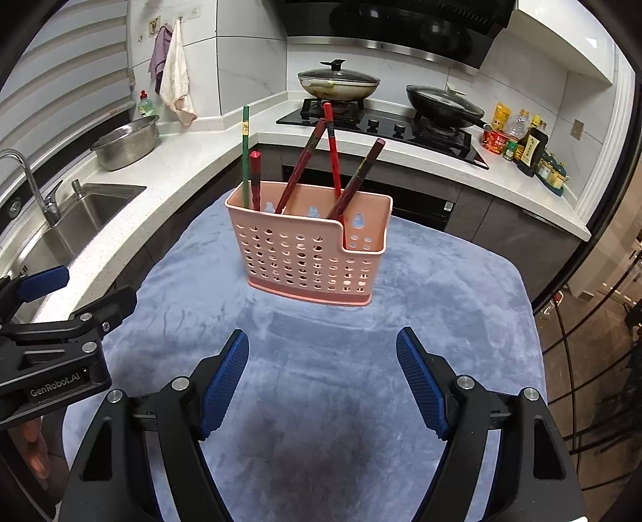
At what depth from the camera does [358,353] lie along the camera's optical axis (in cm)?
29.6

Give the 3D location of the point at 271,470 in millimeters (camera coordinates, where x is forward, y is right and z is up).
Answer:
(197, -54, -213)

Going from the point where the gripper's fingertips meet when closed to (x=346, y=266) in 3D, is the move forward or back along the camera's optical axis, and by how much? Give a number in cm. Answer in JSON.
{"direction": "forward", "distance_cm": 16.1}

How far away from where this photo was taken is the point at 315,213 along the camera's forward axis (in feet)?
1.03

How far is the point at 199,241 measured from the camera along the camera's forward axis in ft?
1.37

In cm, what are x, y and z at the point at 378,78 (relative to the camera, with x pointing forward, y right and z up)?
(90.8, 26.8, 91.7)

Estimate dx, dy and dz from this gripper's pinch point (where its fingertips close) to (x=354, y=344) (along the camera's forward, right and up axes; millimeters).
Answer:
(176, 40, -58)

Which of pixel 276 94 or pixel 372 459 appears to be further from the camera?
pixel 276 94

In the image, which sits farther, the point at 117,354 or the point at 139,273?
the point at 139,273

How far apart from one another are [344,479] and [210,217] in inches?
20.18

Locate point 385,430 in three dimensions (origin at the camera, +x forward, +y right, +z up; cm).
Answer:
(23.0, 7.1, -17.9)

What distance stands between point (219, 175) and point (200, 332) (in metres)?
0.46

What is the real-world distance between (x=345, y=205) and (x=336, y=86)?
699 millimetres

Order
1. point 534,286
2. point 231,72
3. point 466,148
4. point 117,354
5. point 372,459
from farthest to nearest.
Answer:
1. point 534,286
2. point 466,148
3. point 231,72
4. point 117,354
5. point 372,459

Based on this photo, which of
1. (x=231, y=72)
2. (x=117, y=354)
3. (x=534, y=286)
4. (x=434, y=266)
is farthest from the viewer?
(x=534, y=286)

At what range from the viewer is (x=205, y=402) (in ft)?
0.23

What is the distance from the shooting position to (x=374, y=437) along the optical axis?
22.5 centimetres

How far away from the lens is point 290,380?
270 millimetres

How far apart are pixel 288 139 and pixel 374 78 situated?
461 mm

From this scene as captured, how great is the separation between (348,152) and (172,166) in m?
0.51

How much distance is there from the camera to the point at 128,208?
41.1 cm

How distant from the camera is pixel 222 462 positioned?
7.69 inches

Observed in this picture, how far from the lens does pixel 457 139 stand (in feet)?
2.54

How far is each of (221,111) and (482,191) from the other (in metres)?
0.90

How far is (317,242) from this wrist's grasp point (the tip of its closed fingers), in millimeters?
153

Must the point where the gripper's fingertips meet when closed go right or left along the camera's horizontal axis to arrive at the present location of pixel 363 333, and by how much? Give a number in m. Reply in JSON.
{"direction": "right", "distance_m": 0.052}

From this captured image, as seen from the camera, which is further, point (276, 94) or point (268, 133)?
point (276, 94)
